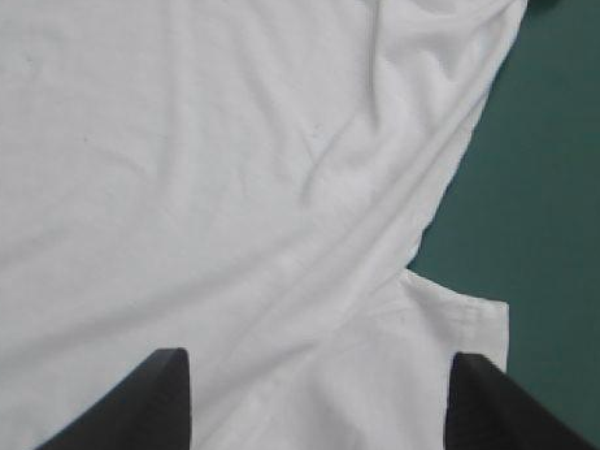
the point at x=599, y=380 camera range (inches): 12.9
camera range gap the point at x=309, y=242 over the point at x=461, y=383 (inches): 10.2
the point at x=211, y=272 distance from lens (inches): 14.6
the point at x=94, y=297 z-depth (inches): 14.7
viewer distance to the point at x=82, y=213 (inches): 15.5
